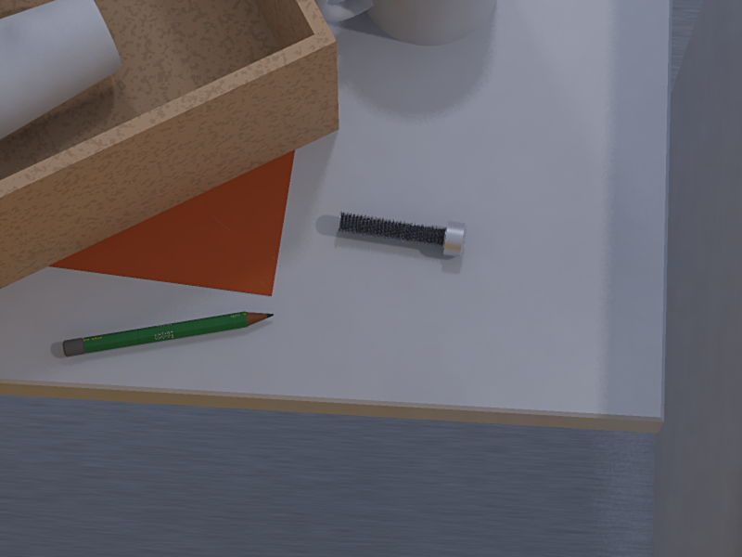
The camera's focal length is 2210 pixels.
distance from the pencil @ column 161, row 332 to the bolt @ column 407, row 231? 0.14 meters
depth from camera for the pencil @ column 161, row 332 1.18 meters
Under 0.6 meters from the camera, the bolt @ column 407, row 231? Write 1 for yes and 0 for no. 0
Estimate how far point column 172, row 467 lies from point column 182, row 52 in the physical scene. 0.90 meters
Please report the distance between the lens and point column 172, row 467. 2.09 meters
